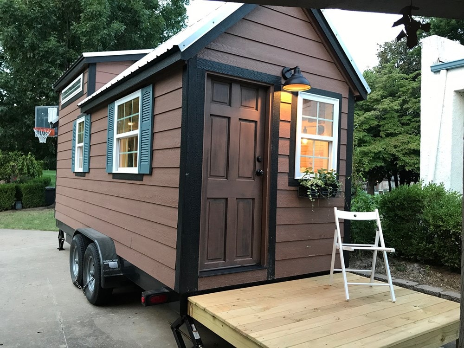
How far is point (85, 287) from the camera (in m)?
4.756
